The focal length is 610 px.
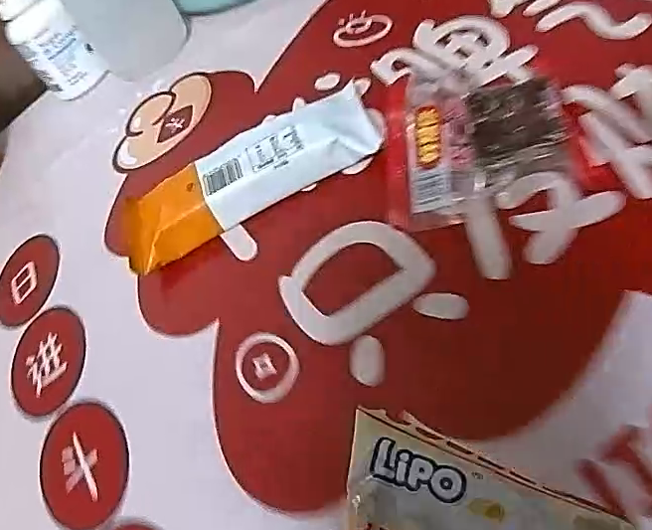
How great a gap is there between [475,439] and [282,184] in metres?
0.15

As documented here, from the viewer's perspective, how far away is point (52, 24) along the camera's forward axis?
36.6 centimetres

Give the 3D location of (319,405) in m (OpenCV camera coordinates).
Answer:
(-0.003, 0.052, 0.226)

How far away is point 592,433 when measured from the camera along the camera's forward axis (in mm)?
186

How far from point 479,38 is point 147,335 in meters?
0.23

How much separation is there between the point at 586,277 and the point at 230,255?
156mm

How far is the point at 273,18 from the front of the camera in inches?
15.22

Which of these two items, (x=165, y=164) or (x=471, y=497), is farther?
(x=165, y=164)

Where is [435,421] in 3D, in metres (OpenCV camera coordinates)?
(0.038, 0.055, 0.207)

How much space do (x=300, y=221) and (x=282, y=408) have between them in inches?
3.45

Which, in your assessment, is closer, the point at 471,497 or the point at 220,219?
the point at 471,497

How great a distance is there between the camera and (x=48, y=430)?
0.27 metres

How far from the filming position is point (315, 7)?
37.9 centimetres

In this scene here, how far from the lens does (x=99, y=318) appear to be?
0.29 meters

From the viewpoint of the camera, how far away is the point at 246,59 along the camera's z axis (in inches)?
14.48

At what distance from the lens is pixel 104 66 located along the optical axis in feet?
1.35

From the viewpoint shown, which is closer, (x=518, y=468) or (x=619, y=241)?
(x=518, y=468)

